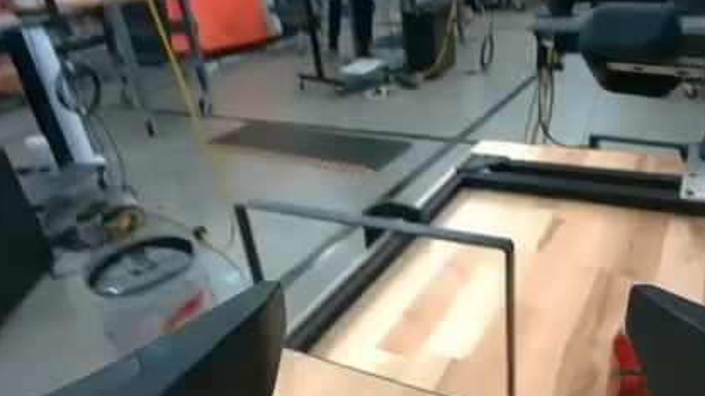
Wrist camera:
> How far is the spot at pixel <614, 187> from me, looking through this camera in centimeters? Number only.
67.8
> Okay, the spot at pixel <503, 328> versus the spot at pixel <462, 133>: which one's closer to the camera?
spot at pixel <503, 328>
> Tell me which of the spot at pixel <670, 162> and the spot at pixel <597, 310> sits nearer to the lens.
spot at pixel <597, 310>
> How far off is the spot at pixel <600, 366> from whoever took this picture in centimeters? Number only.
43.5
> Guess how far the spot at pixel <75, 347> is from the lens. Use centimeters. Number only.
203.6
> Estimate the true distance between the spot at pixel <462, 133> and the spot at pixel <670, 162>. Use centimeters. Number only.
276.7
